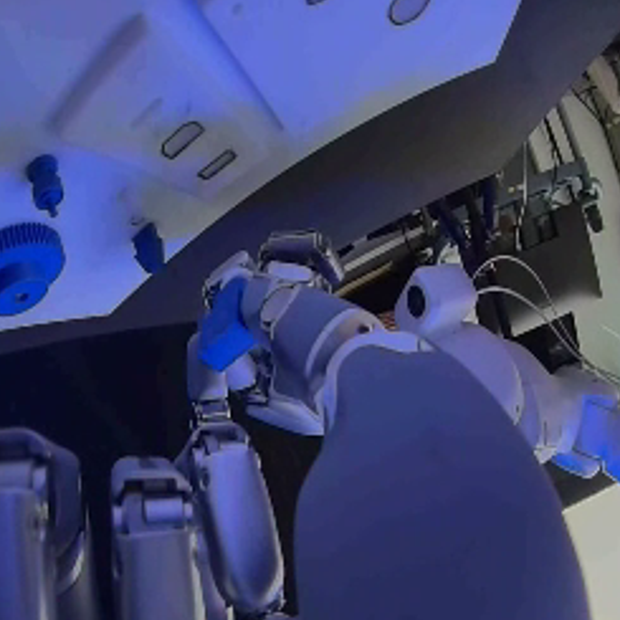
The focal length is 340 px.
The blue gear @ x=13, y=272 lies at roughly 0.140 m from the camera.
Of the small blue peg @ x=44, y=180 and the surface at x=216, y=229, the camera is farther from the surface at x=216, y=229.
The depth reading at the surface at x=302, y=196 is 0.336 m.
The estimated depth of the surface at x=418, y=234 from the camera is 1.550 m.
